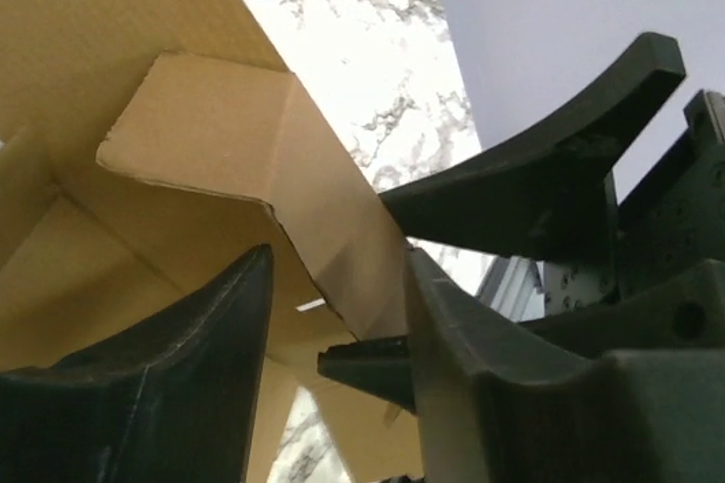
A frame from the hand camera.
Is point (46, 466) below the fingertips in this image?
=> Yes
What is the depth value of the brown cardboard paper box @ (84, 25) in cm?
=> Around 15.3 cm
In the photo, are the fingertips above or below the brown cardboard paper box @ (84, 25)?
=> Below
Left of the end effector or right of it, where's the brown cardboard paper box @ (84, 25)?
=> Left
